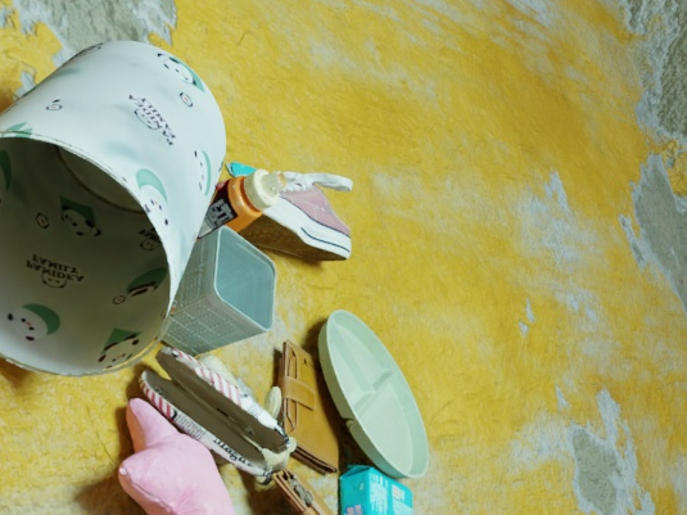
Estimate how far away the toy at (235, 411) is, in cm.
124.0
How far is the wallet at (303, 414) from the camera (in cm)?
136.5
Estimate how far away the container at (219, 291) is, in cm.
120.9
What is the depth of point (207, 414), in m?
1.135
